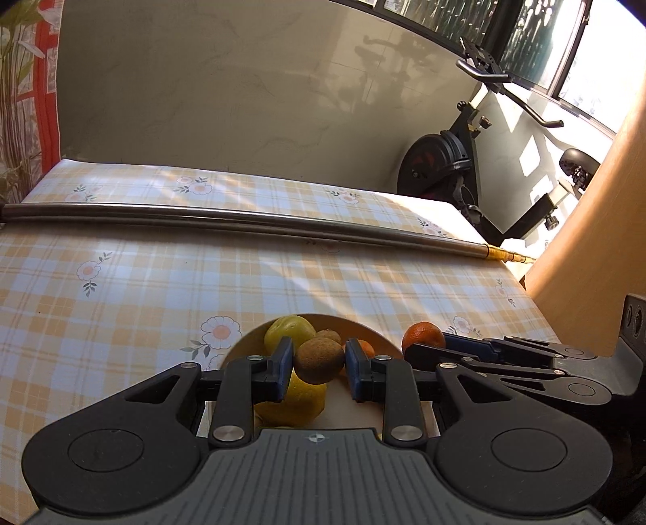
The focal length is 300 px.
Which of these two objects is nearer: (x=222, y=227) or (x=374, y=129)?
(x=222, y=227)

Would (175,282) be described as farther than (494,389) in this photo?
Yes

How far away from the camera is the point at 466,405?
68mm

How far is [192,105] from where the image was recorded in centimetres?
125.5

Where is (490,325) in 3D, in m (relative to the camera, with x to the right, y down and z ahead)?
(0.247, 0.075, 0.385)

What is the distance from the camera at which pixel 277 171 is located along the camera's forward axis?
5.152 ft

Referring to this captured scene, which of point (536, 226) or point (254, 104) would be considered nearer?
point (536, 226)

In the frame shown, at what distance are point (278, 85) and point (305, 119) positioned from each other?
0.763 ft

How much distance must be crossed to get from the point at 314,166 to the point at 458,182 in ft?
2.588

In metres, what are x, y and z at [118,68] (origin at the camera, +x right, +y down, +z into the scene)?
(-1.029, -1.046, 1.010)

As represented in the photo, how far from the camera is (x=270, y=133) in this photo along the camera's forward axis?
4.683ft

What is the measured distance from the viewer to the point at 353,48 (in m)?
1.157

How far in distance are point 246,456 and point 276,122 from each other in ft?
5.170

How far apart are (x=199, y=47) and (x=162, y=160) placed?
65.4 centimetres

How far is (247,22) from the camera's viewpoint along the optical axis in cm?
101.0

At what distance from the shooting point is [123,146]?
1299mm

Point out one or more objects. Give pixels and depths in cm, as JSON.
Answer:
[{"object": "table", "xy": [121, 275], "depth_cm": 27.8}, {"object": "kiwi", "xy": [319, 360], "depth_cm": 13.1}, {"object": "bowl", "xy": [365, 329], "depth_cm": 28.1}]

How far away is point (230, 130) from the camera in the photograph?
1.380 metres
